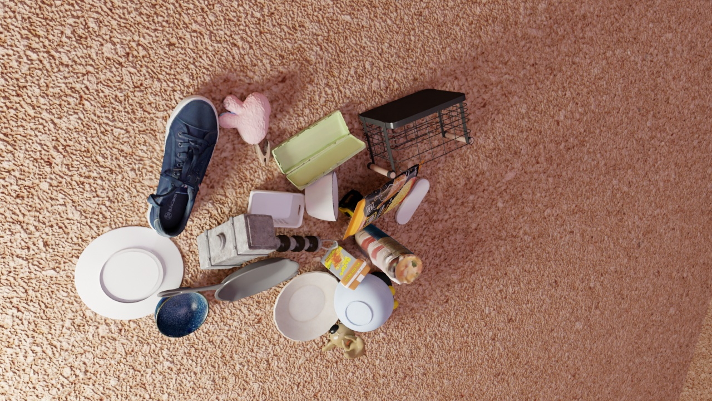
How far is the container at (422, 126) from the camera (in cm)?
119.8
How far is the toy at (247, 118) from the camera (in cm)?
106.5
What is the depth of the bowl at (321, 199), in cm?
116.6
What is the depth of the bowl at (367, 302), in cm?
123.5
